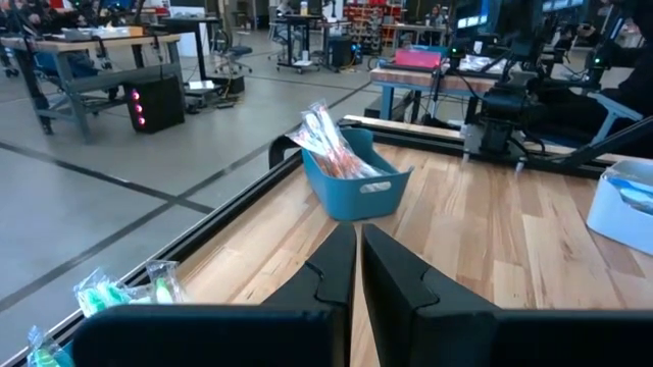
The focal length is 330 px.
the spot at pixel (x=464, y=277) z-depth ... 40.9 cm
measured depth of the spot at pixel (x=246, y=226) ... 49.3 cm
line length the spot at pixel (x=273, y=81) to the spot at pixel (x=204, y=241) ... 538.7 cm
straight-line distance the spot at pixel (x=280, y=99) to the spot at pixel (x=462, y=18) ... 431.0 cm
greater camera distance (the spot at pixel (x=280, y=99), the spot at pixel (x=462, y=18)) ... the spot at pixel (x=280, y=99)
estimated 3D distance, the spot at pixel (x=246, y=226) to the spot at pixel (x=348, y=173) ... 17.6 cm
